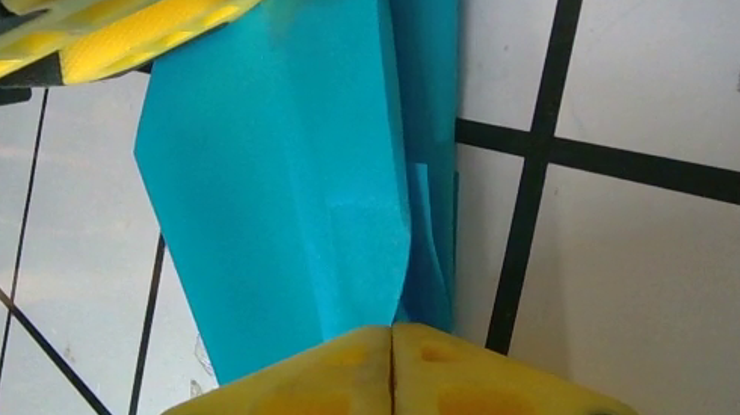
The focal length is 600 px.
<question>Along the approach axis only, how far from the fingertips to the teal-blue paper sheet located at column 290, row 162?
[A] 3.5 cm
[B] 1.8 cm
[C] 7.1 cm
[D] 0.9 cm</question>
<answer>A</answer>
<question>Left or right: where is the teal-blue paper sheet located at column 290, row 162 relative to the jaws?
[A] right
[B] left</question>
<answer>B</answer>
